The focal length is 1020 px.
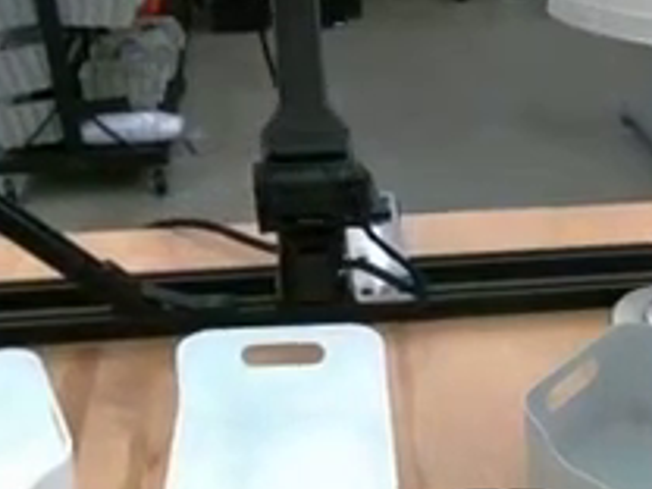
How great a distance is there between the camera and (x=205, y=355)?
0.68 meters

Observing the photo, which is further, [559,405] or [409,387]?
[409,387]

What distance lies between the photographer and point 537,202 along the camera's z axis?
8.382ft

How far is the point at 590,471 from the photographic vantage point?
0.65 meters

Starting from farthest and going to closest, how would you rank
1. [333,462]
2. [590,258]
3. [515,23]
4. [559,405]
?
[515,23] > [590,258] > [559,405] > [333,462]

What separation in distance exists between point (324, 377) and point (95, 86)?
2180mm

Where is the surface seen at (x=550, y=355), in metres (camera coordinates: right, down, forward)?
(0.175, 0.087, 0.777)

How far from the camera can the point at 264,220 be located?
0.78m

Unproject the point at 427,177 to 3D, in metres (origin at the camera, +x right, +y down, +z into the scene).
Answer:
(0.273, -0.172, 2.702)

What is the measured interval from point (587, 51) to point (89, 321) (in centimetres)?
296.6

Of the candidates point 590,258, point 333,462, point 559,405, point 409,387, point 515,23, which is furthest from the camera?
point 515,23

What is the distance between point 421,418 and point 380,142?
2.21 meters

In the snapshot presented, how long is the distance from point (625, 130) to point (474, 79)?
572 mm

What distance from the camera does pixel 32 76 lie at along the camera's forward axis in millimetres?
2625

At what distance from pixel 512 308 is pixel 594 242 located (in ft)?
0.43

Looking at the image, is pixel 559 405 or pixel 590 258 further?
pixel 590 258

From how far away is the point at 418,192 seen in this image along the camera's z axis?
103.03 inches

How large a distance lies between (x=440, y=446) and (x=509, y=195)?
196.3 cm

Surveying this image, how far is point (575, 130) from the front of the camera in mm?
2931

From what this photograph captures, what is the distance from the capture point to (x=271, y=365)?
2.244ft

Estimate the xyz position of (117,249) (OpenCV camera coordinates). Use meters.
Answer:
(-0.183, 0.007, 0.929)

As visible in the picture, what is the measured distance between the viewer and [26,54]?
2.61 meters
